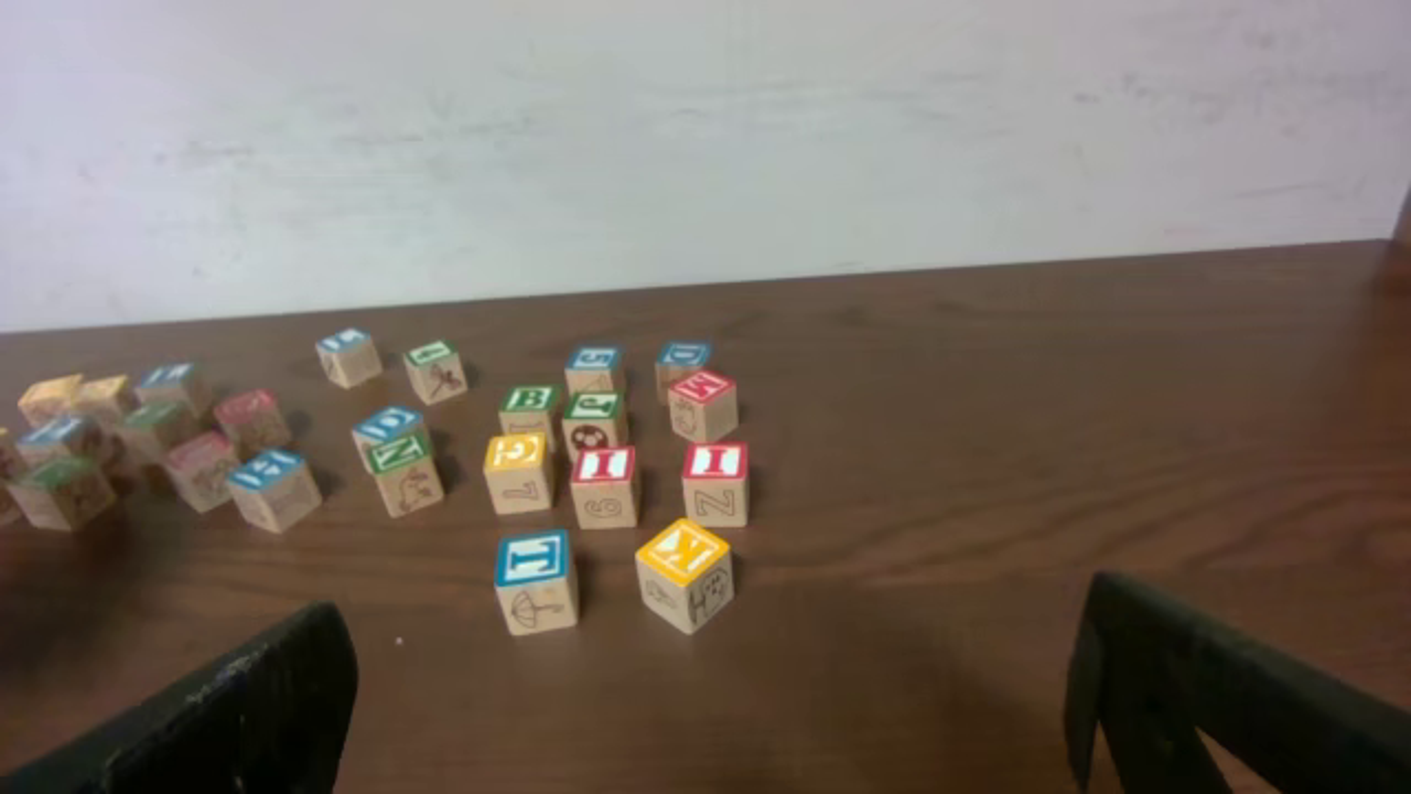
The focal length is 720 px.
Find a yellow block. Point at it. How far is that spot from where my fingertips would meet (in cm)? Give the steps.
Where the fingertips would meet: at (697, 656), depth: about 9.5 cm
Yellow block: at (684, 550), depth: about 30.5 cm
Ahead = object depth - fingertip depth = 30.5 - 9.5 = 21.0 cm
Right of the fingertips: about -0.6 cm
Down from the fingertips: about 3.2 cm
Total distance = sqrt(ahead^2 + right^2 + down^2) = sqrt(21.0^2 + (-0.6)^2 + 3.2^2) = 21.3 cm
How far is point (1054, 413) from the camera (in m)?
0.422
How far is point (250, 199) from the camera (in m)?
0.591
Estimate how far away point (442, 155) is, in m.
0.571
